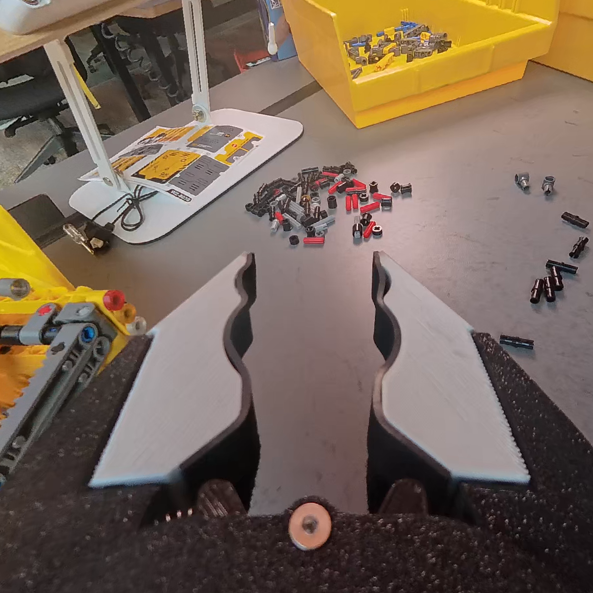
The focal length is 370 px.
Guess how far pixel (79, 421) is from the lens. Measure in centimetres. 7.4 cm
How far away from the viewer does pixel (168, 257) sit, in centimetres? 30.5 cm
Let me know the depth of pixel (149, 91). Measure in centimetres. 259.2 cm
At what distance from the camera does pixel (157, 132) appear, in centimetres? 48.6 cm
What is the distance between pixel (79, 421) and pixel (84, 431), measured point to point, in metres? 0.003 m
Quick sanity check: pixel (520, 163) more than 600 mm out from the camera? Nope
